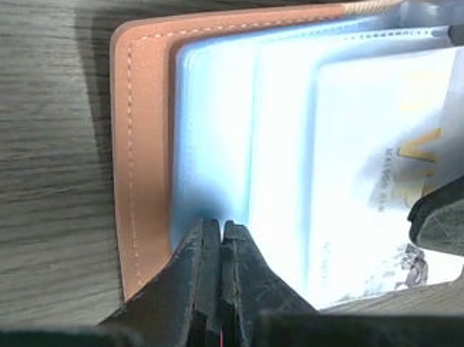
If a pan meant to centre the tan leather cover @ column 145, row 44 went the wrong way, which edge of the view would the tan leather cover @ column 145, row 44 drift toward, right or left?
left
With respect to the pale credit card @ column 404, row 123, does a leftward slide of the gripper in the camera image move it away from it or toward it?
away from it
To tow the tan leather cover @ column 145, row 44 further from the centre of the photo, which side of it should the rope be tied to, right or left?
left
